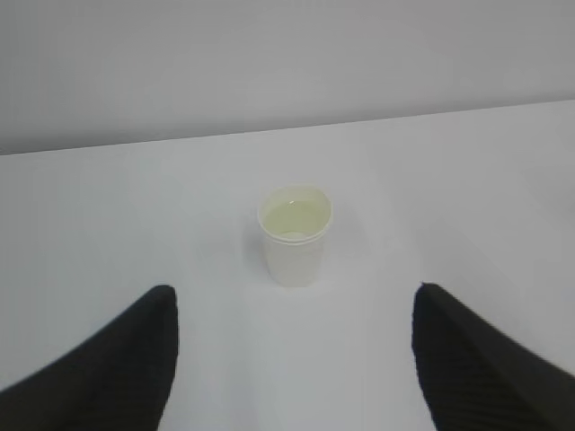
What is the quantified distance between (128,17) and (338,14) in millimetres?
251

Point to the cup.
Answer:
(296,234)

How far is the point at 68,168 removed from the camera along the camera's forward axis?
1.861 ft

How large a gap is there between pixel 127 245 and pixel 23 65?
272 millimetres

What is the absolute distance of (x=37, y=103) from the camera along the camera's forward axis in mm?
587

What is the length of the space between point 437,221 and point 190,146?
334mm

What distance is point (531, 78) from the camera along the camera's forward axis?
67.0 centimetres

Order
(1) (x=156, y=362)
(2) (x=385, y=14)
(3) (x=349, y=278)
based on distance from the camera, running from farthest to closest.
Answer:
(2) (x=385, y=14)
(3) (x=349, y=278)
(1) (x=156, y=362)

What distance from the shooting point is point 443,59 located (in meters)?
0.625

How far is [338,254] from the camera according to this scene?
46.8 centimetres

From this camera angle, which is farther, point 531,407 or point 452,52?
point 452,52

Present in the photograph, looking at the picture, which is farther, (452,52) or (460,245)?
(452,52)

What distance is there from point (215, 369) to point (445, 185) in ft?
1.145

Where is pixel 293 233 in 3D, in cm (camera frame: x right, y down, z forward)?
(0.6, 3.4, 45.5)

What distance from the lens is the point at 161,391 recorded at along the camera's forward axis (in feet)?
0.350

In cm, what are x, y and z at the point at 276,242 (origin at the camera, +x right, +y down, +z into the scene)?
(-1.0, 3.6, 37.9)

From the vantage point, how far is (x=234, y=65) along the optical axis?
1.916 feet

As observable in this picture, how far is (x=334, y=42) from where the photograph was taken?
58.1 cm
